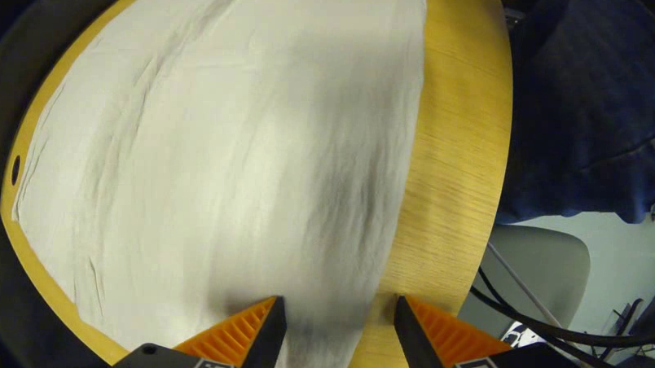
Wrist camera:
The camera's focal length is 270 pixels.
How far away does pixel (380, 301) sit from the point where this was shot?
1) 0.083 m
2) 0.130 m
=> 2)
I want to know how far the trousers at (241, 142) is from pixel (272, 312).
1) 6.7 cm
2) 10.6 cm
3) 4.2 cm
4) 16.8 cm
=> 2)
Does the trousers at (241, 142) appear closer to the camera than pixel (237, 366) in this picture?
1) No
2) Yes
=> 1)
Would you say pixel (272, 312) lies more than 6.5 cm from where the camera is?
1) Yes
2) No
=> 1)
